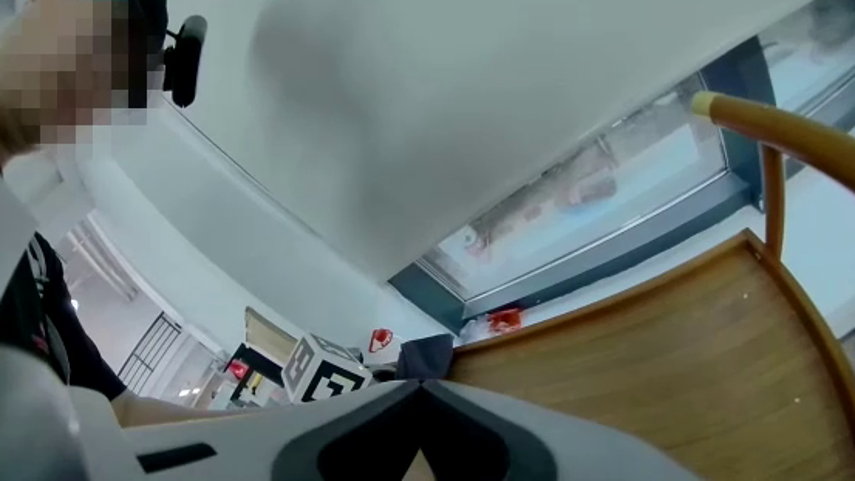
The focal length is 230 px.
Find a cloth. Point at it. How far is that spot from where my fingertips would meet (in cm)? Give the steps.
Where the fingertips would meet: at (410, 376), depth ≈ 10.7 cm
Cloth: at (425, 353), depth ≈ 34.2 cm
Forward = object depth - fingertip depth = 34.2 - 10.7 = 23.5 cm
Right of the fingertips ≈ 0.8 cm
Down from the fingertips ≈ 7.9 cm
Total distance = sqrt(forward^2 + right^2 + down^2) = sqrt(23.5^2 + 0.8^2 + 7.9^2) = 24.8 cm
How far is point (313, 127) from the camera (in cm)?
37.4
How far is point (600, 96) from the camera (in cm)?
21.8
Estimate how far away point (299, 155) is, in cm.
42.6
